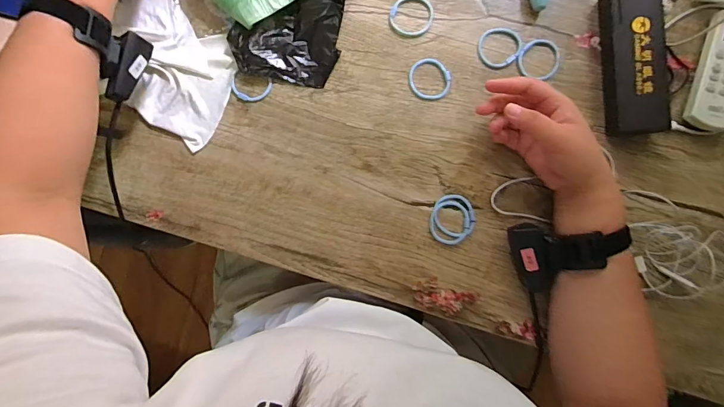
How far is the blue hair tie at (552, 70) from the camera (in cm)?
45.5
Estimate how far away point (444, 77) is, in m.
0.45
